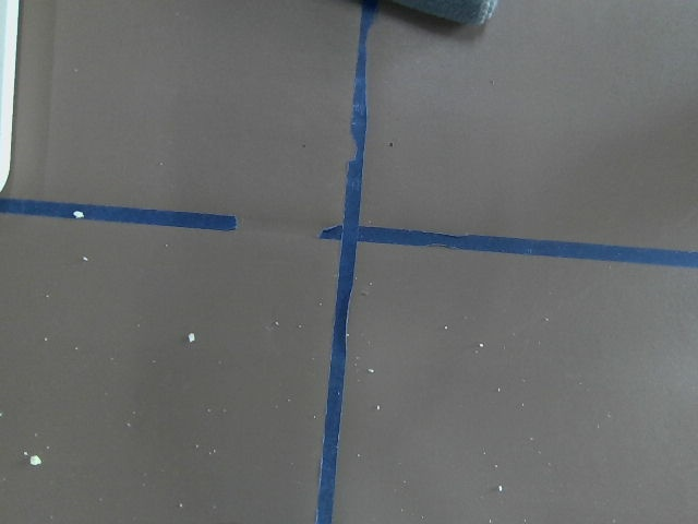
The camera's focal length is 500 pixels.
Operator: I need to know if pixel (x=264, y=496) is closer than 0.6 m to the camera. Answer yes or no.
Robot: yes
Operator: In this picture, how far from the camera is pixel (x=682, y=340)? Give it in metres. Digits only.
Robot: 0.341
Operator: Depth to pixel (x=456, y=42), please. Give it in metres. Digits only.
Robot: 0.341
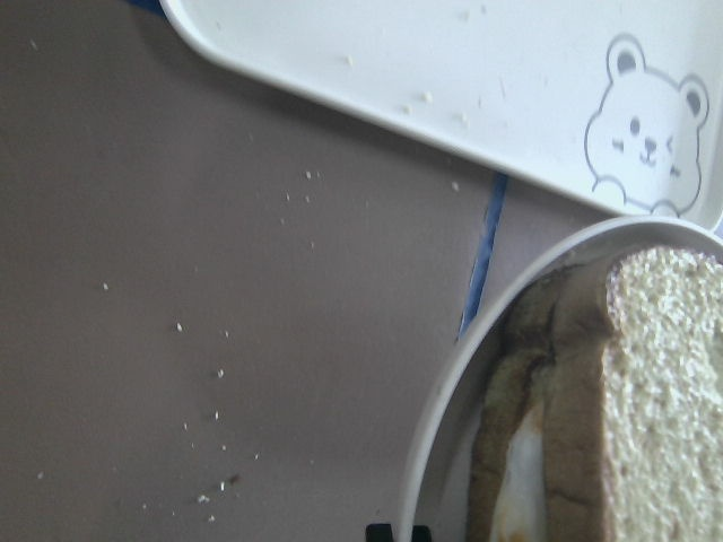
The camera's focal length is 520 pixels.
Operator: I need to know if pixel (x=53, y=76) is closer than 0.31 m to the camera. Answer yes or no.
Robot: yes
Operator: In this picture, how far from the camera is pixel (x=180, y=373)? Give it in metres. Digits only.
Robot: 0.236
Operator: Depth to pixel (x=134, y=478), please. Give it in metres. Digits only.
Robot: 0.230
